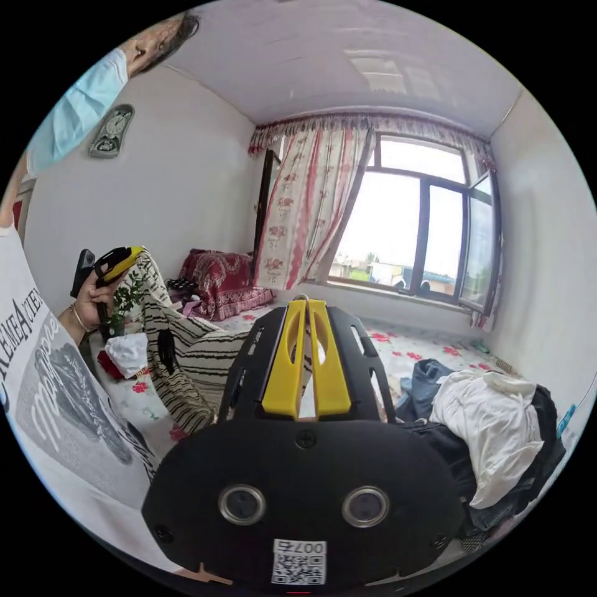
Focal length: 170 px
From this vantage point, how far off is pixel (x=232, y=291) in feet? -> 6.3ft
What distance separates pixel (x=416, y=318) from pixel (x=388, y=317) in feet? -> 1.3ft
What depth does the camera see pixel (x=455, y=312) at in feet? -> 6.0ft
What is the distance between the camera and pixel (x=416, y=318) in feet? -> 6.6ft
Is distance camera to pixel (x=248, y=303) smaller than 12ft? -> yes
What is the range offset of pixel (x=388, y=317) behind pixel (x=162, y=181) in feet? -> 2.9ft
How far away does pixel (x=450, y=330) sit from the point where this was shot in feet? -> 6.2ft
